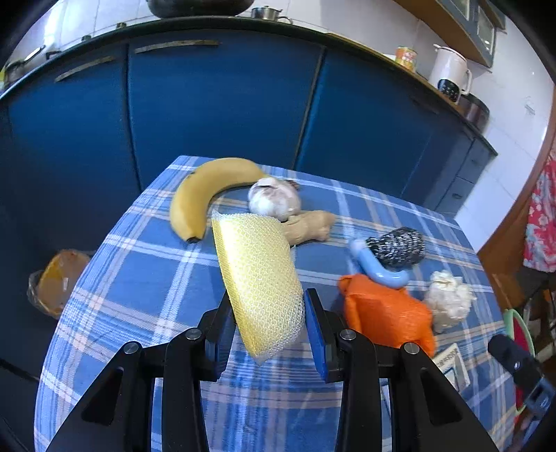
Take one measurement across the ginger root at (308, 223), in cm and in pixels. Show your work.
True size ~ 2.9 cm
Edges: (306, 211), (311, 240)
Apparent size = sqrt((311 - 306)**2 + (240 - 211)**2) = 29 px
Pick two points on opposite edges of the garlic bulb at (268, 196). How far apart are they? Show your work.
True size ~ 5.5 cm
Edges: (248, 192), (301, 204)
Apparent size = sqrt((301 - 248)**2 + (204 - 192)**2) = 54 px
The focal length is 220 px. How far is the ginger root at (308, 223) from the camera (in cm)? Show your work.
Depth = focal length * true size / apparent size = 220 * 2.9 / 29 = 22.0 cm
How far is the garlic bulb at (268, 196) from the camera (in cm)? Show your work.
Depth = focal length * true size / apparent size = 220 * 5.5 / 54 = 22.4 cm
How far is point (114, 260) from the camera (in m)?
0.156
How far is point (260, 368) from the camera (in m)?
0.124
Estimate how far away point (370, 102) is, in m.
0.409
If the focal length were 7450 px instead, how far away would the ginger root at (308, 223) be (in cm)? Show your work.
Depth = focal length * true size / apparent size = 7450 * 2.9 / 29 = 745.0 cm
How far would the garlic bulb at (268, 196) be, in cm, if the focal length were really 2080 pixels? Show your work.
Depth = focal length * true size / apparent size = 2080 * 5.5 / 54 = 211.9 cm
